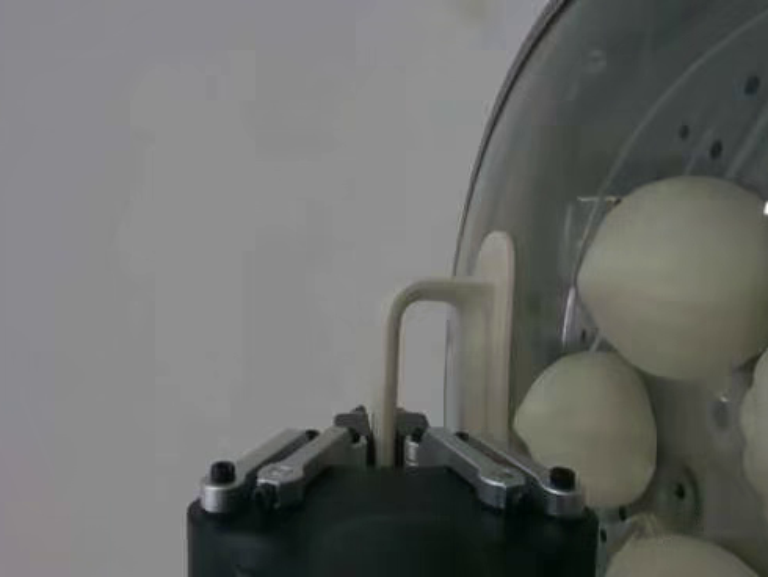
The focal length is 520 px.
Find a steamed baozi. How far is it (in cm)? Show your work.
Location: (685, 273)
Endpoints: (621, 353), (759, 198)
Apparent size = √((759 − 621)² + (353 − 198)²) = 208 px
Real size ≈ 7.0 cm
Depth = focal length × real size ÷ apparent size = 520 × 7.0 ÷ 208 = 17.5 cm
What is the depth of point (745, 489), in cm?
18.8
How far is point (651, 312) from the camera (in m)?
0.174
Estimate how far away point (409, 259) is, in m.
0.542
